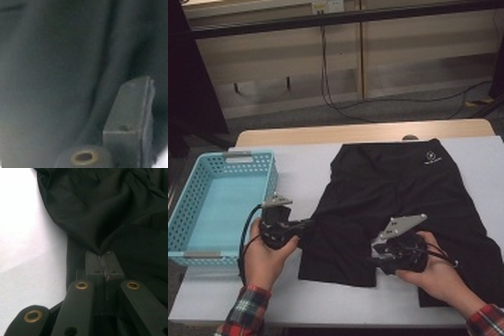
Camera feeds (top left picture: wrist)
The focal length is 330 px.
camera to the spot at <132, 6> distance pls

16 centimeters.

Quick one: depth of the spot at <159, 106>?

12 centimeters.

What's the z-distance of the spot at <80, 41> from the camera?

17 centimeters.

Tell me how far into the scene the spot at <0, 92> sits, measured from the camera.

16 centimeters.

